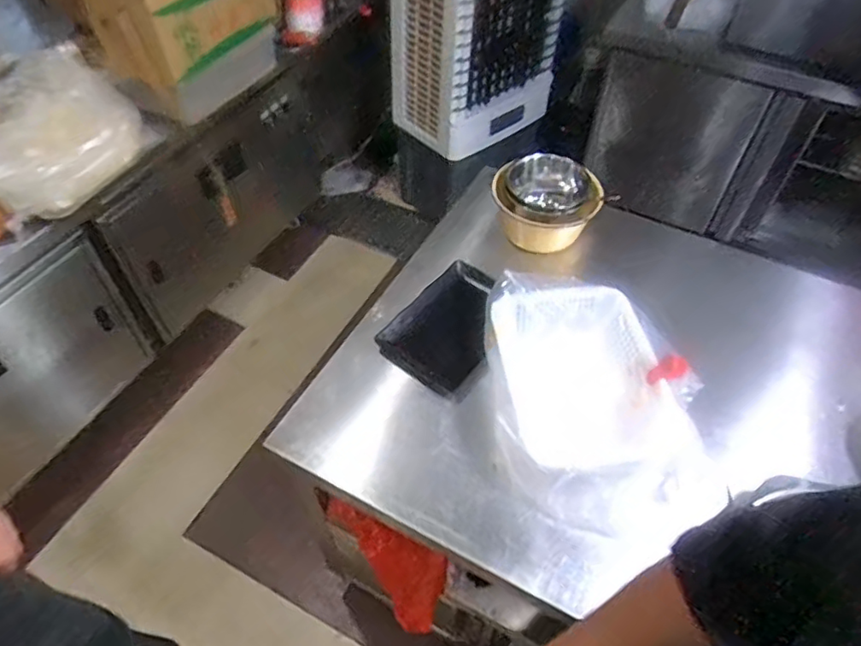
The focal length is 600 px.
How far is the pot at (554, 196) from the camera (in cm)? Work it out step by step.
Edges: (493, 199), (605, 199)
Physical span: about 22.3 cm
Span in pixels = 605 - 493 = 112 px
Depth = focal length * physical span / span in pixels = 600 * 22.3 / 112 = 119.5 cm
